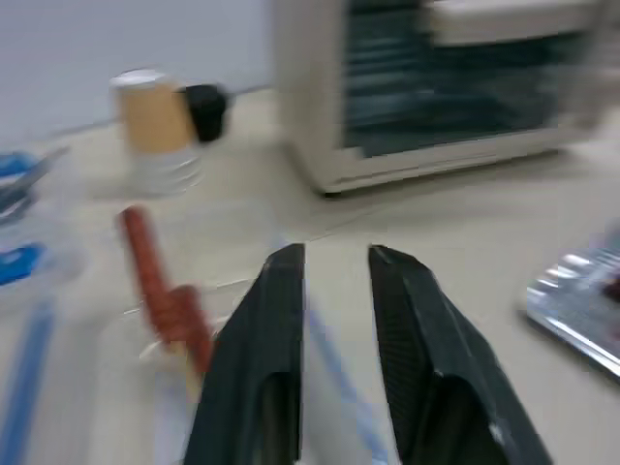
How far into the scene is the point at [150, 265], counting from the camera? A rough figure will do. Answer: 0.23 metres or so.
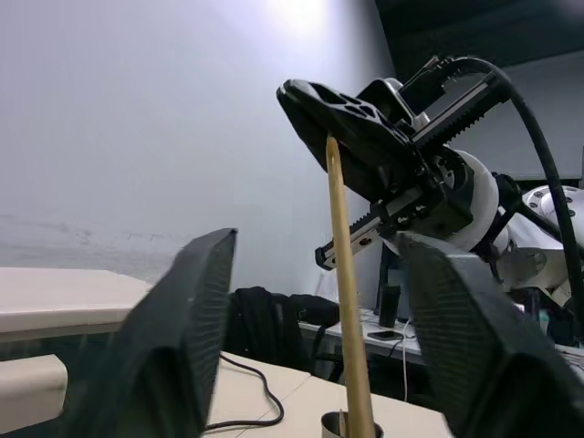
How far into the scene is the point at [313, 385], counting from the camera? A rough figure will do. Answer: 0.68 metres or so.
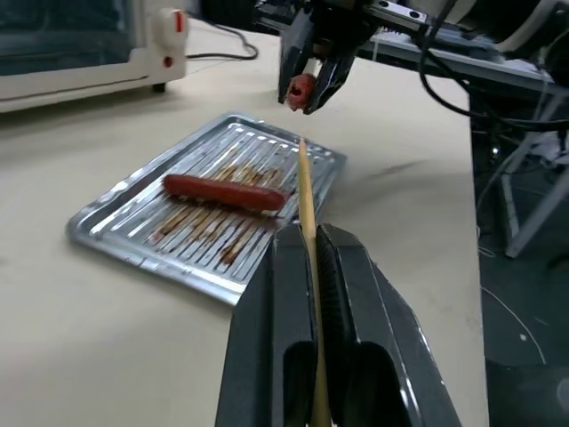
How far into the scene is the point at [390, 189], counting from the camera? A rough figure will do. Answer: 0.32 metres or so.
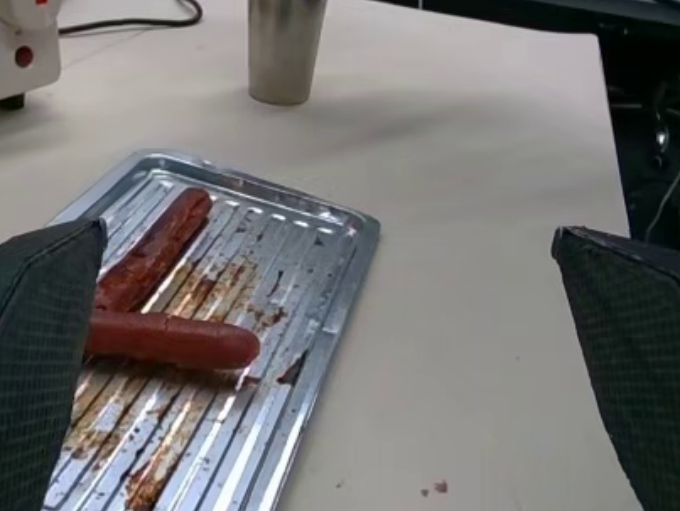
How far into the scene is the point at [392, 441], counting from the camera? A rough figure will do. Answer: 0.23 metres or so.
